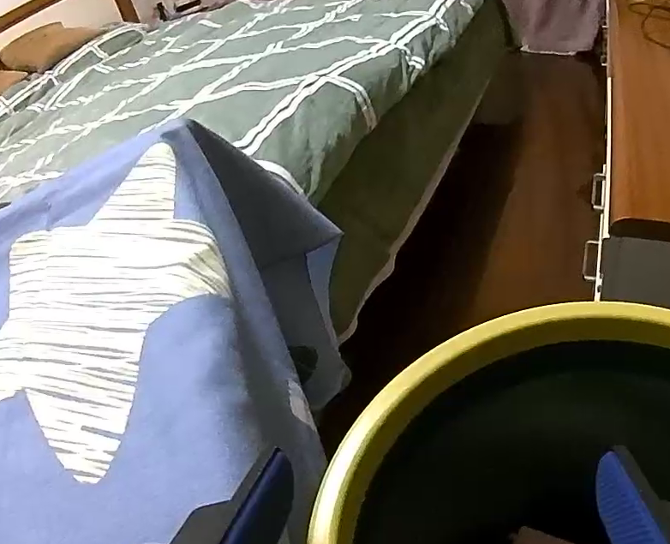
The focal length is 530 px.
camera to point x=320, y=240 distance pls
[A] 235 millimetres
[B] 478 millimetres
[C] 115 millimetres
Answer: [B] 478 millimetres
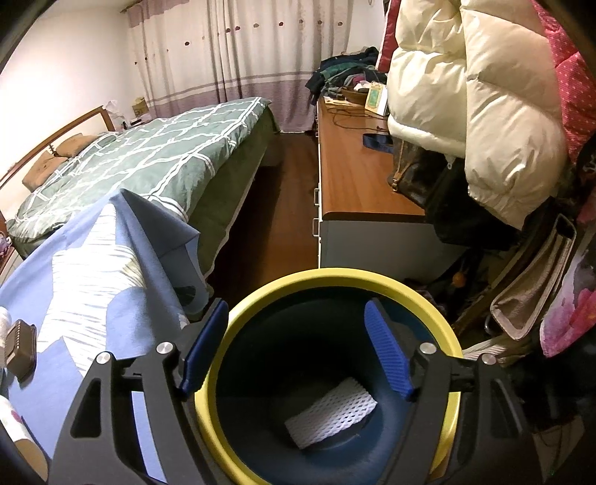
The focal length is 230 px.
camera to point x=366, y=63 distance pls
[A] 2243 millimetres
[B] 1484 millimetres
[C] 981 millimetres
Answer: [B] 1484 millimetres
